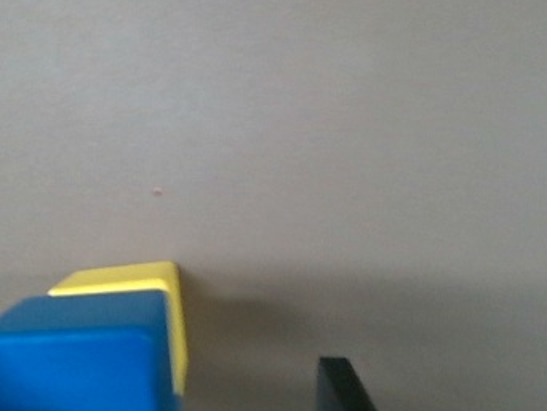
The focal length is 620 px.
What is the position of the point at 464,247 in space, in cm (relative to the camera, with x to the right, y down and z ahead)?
(8.8, 1.9, 30.9)

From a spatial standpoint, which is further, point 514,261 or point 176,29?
point 514,261

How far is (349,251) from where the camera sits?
30.5 cm

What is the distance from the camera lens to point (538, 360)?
12.42 inches

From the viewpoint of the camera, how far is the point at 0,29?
11.16 inches

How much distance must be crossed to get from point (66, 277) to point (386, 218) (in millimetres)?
156

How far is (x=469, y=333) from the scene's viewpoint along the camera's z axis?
31.2 cm

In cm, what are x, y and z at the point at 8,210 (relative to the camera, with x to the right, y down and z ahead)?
(-13.0, 0.3, 29.1)

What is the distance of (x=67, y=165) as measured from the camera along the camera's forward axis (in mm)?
291

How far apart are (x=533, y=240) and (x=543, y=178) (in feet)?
0.097

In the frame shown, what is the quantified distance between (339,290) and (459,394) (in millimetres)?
74

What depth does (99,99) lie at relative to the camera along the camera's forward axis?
290mm

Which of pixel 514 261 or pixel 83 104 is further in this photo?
pixel 514 261

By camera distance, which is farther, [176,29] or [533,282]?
[533,282]

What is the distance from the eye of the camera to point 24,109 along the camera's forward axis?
0.943ft

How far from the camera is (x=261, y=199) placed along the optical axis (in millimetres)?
300

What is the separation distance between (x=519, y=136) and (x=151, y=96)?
17.5cm

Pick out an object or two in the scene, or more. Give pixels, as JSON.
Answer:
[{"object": "yellow cube", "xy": [131, 283]}]
